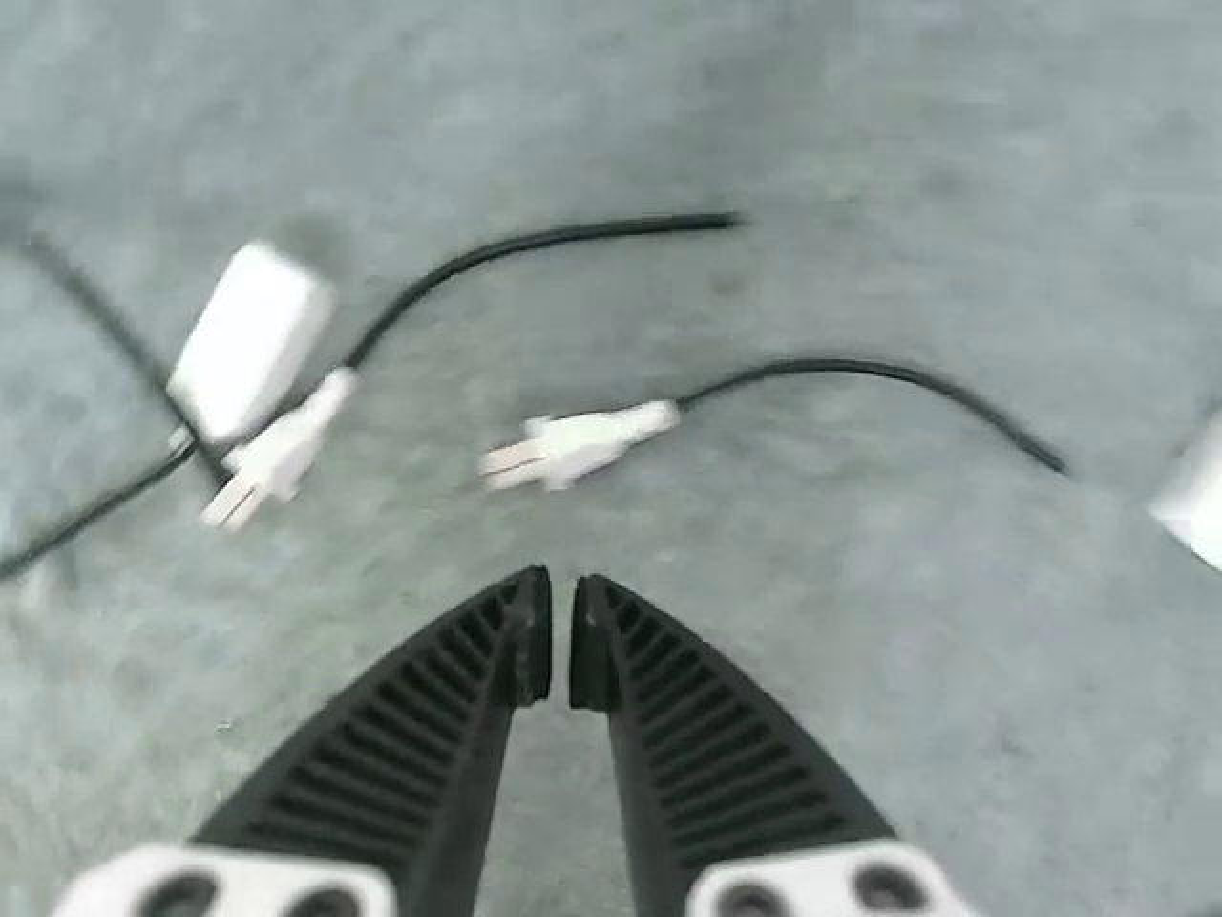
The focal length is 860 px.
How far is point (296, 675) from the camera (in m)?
0.255
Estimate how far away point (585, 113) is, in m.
0.248
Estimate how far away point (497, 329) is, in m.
0.251
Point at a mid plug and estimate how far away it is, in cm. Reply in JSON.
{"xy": [283, 455], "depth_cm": 23.6}
